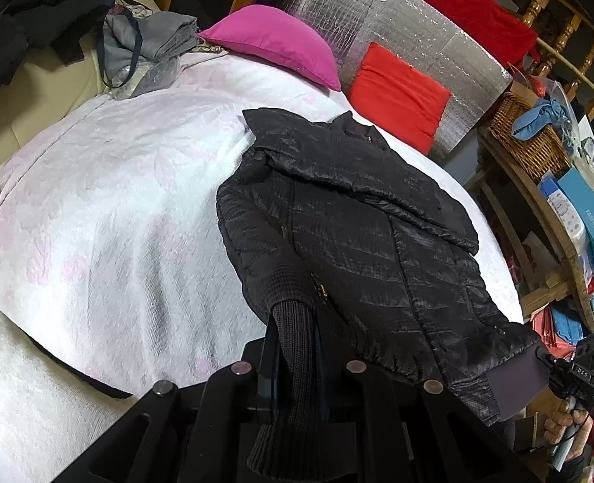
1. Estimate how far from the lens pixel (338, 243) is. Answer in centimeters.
31.1 cm
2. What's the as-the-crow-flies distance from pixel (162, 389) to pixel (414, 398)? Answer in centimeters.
8.4 cm
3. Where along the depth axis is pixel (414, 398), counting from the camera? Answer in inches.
2.6 in
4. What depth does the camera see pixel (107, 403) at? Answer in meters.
0.146 m
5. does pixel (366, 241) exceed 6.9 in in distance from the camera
Yes
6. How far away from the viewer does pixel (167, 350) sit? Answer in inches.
7.6 in
